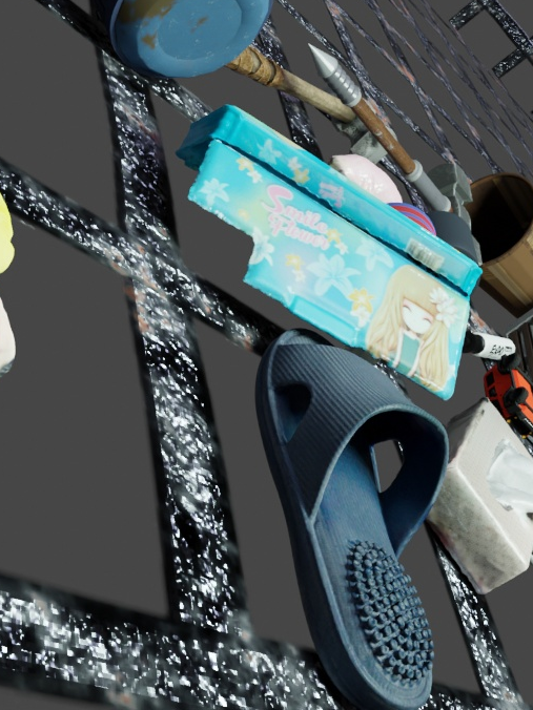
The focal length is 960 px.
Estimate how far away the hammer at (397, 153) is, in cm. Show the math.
Opposite edges: (310, 45), (480, 263)
Actual size across the line of sight ≈ 29.1 cm
Size in the image = √((480 − 310)² + (263 − 45)²) = 276 px
Depth = focal length × actual size ÷ size in the image = 960 × 29.1 ÷ 276 = 101.2 cm
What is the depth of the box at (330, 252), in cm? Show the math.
Opposite edges: (178, 151), (463, 338)
Actual size across the line of sight ≈ 23.9 cm
Size in the image = √((463 − 178)² + (338 − 151)²) = 341 px
Depth = focal length × actual size ÷ size in the image = 960 × 23.9 ÷ 341 = 67.3 cm
